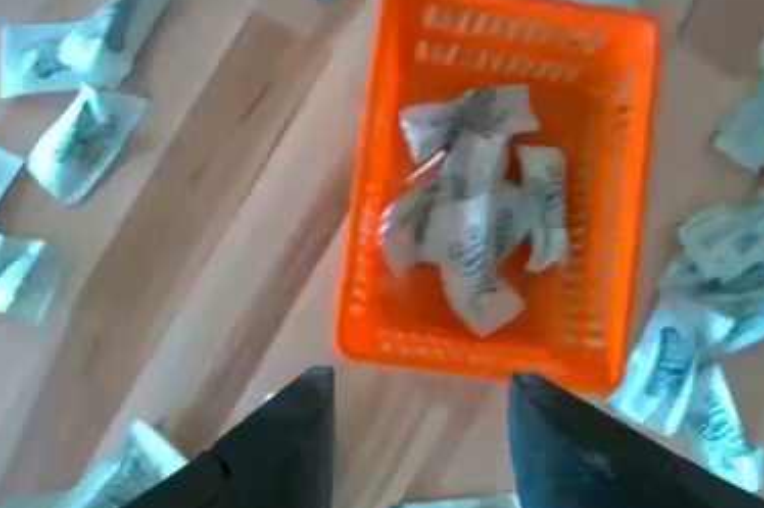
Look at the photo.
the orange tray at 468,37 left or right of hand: right
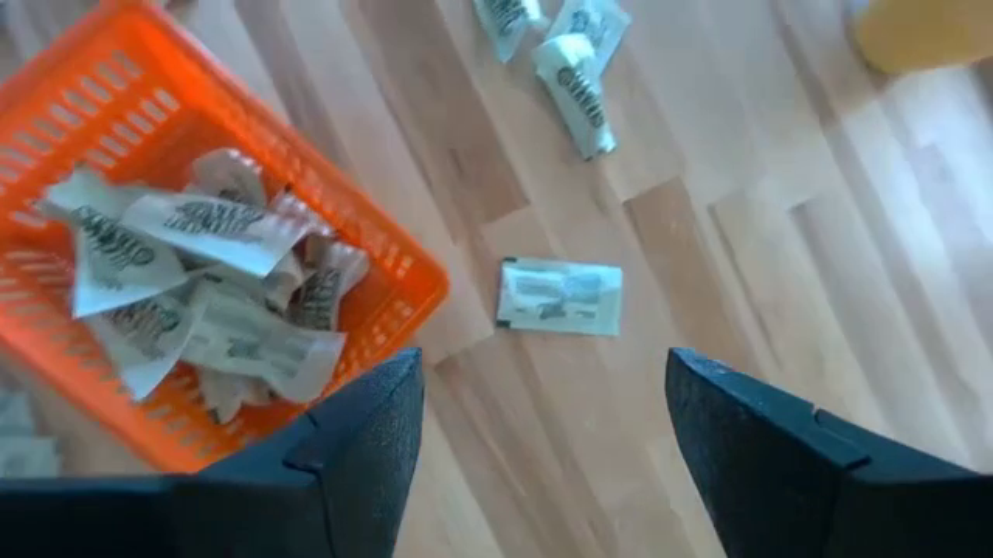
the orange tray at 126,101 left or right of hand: left
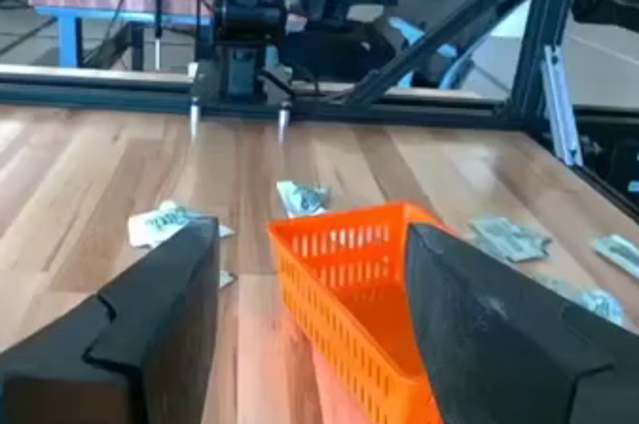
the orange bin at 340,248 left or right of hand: right
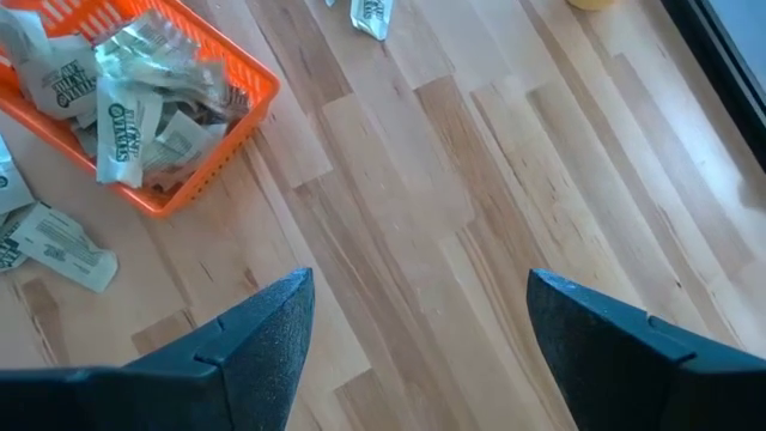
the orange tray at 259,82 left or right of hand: left
